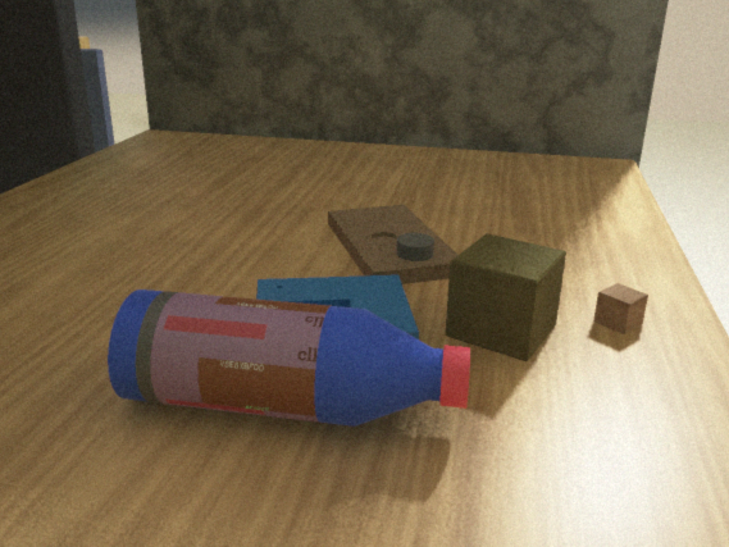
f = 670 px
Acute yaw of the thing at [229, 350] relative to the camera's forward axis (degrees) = 82
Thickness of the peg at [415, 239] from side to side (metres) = 0.029
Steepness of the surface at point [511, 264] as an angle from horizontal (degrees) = 0
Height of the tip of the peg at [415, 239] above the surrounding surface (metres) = 0.012
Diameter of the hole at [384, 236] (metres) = 0.022
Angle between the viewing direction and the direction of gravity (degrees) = 65
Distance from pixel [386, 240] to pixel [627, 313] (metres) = 0.199
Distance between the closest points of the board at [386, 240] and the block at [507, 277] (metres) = 0.043
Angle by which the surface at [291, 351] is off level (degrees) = 49
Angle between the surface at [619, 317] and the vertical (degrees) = 0
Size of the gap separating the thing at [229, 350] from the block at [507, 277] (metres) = 0.063
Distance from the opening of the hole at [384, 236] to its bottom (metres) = 0.004
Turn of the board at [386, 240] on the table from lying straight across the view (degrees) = 73
